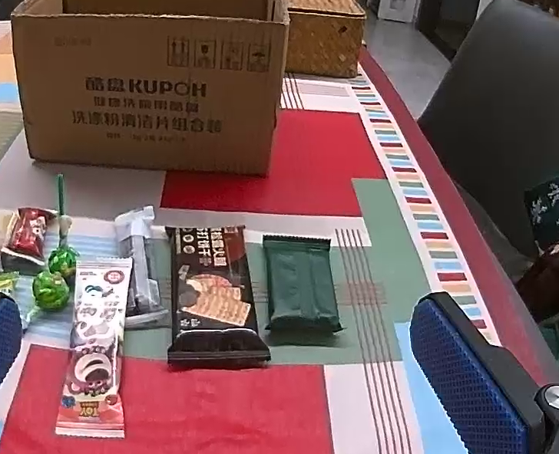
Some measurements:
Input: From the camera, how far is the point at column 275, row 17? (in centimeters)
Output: 41.1
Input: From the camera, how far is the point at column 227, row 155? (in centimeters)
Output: 41.5
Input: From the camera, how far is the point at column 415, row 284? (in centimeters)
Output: 35.8
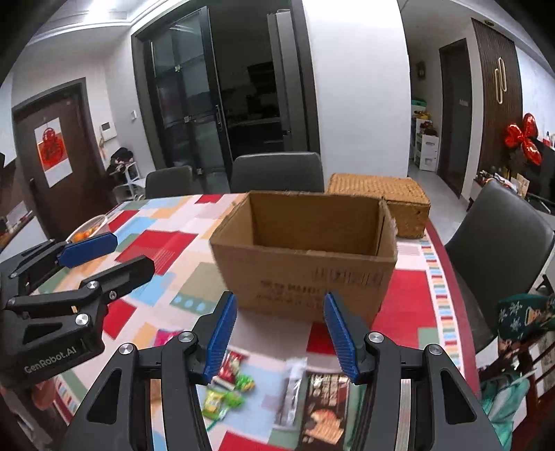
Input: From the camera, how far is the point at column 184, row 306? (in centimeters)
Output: 36.7
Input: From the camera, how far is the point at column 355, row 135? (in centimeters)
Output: 116.3
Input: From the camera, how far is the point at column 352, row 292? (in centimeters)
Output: 24.1
